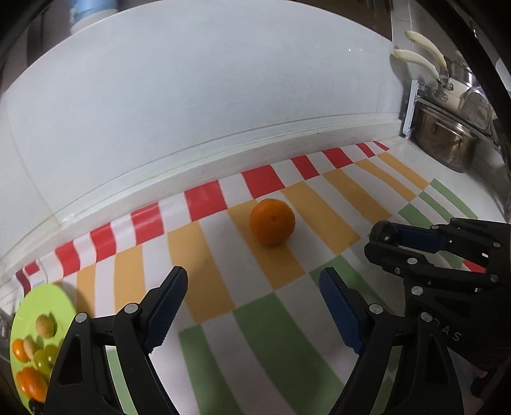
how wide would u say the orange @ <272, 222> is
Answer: roughly 4.0 cm
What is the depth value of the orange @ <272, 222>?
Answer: roughly 16.1 cm
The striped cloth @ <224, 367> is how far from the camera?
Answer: roughly 10.6 cm
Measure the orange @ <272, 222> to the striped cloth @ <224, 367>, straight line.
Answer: roughly 12.0 cm
